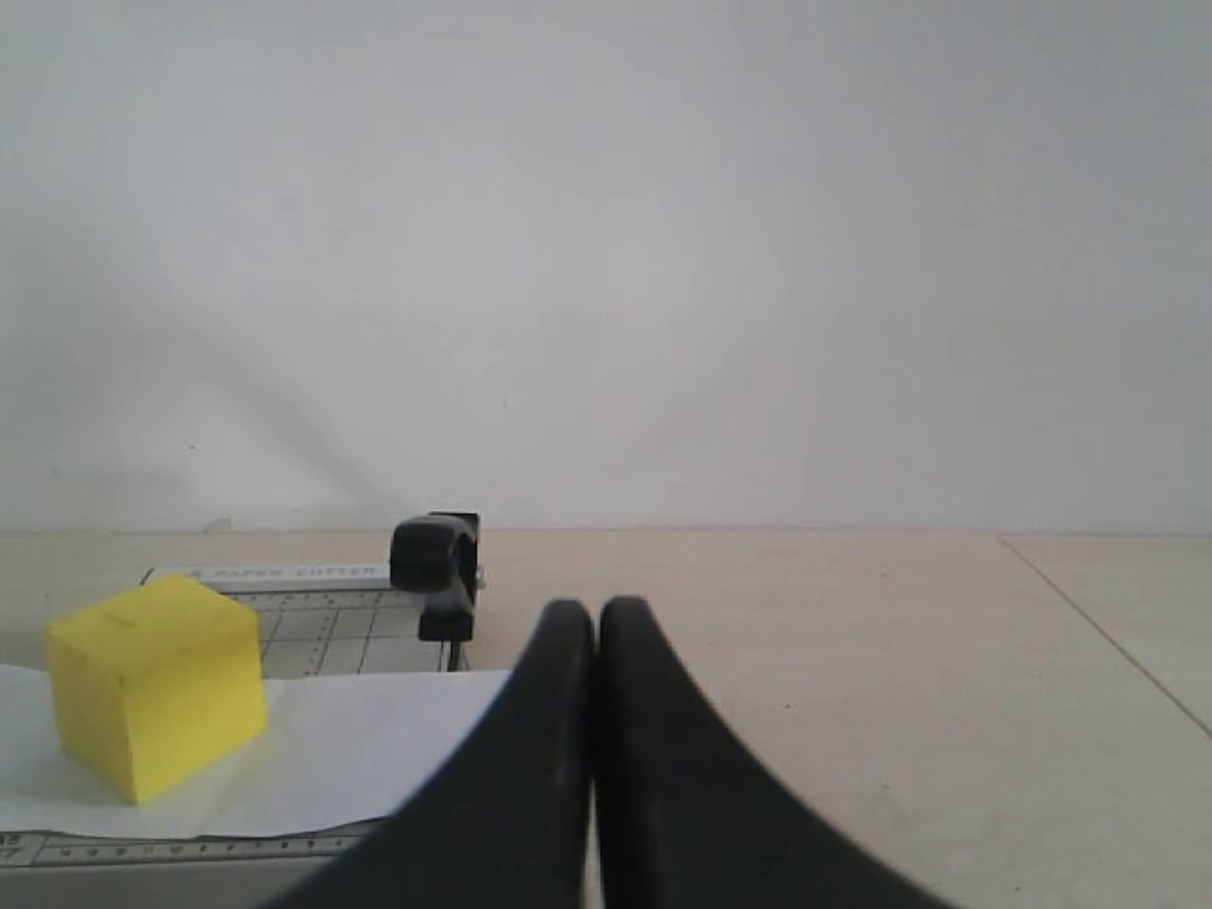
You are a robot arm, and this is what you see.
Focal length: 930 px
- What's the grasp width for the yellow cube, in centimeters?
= 9.0
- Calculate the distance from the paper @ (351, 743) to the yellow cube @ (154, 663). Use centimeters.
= 9.5
